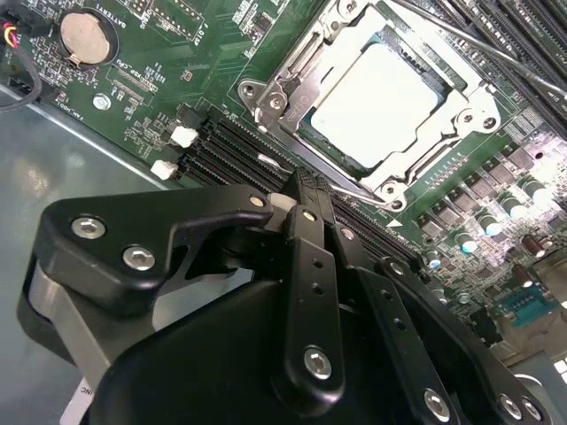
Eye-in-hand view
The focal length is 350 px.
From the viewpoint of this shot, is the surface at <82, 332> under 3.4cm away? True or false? False.
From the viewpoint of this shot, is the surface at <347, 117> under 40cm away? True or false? True.
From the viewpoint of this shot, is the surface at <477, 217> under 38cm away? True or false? True.
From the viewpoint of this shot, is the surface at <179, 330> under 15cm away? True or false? True.
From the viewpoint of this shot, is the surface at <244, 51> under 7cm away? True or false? False.
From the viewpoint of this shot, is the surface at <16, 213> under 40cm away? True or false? True.
